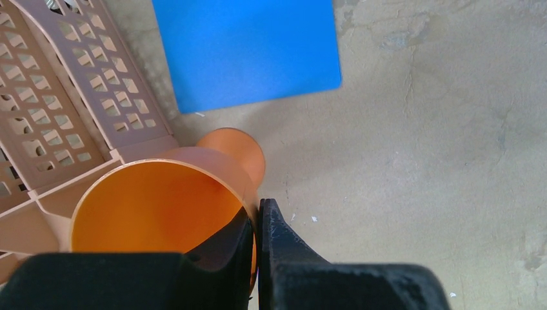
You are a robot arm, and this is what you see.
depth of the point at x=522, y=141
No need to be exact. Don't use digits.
twenty-five centimetres
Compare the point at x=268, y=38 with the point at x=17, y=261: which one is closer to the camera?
the point at x=268, y=38
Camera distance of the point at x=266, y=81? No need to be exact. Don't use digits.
twenty-six centimetres
